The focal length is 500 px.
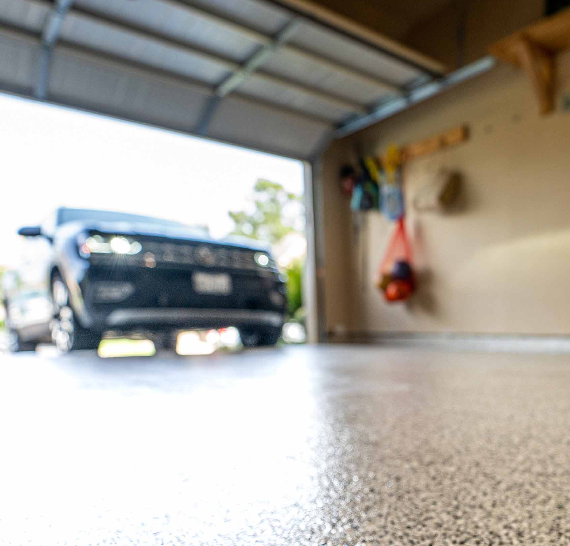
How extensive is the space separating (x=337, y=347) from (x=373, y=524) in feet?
14.3

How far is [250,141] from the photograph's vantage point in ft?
18.7

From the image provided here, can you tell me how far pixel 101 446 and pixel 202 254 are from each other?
292 centimetres

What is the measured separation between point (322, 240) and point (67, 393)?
4937 millimetres

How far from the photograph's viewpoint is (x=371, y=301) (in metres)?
6.05

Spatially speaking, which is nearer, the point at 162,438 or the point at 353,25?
the point at 162,438

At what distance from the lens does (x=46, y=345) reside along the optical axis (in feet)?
16.0

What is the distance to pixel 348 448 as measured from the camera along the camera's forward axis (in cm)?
80

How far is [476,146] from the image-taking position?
5.07 m

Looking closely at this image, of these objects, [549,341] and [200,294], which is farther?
[549,341]

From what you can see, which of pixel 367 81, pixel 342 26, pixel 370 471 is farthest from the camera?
pixel 367 81

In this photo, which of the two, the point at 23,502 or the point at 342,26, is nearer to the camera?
the point at 23,502

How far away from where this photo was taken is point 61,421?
3.45 ft

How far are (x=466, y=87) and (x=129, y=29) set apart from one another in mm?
3299

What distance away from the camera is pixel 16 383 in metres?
1.85

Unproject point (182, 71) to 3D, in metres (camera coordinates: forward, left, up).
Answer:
(4.75, 0.96, 1.89)

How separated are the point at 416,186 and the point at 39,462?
5346mm

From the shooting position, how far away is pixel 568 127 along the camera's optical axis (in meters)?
4.36

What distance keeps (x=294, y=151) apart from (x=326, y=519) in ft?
19.1

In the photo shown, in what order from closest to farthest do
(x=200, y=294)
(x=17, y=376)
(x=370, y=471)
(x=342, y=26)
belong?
(x=370, y=471), (x=17, y=376), (x=200, y=294), (x=342, y=26)

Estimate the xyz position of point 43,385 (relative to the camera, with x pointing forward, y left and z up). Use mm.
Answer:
(1766, 853, -397)

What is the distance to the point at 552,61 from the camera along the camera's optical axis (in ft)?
14.8

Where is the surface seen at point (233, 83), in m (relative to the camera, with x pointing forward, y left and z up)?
(4.94, 0.50, 1.85)
